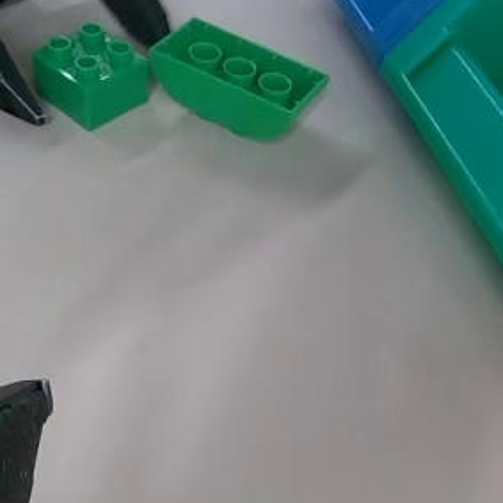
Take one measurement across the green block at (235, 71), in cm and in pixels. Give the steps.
Actual span ≈ 3.2 cm
Edge pixels: (215, 121), (249, 41)
Span in the image = √((249 - 215)² + (121 - 41)²) = 87 px
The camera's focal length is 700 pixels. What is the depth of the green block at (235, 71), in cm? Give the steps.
Distance = focal length · actual span / span in the image = 700 · 3.2 / 87 = 25.7 cm
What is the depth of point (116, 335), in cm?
22.6
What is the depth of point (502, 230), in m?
0.217
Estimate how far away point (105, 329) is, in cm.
22.7
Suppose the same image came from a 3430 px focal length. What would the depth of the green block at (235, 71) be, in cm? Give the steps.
Distance = focal length · actual span / span in the image = 3430 · 3.2 / 87 = 126.2 cm
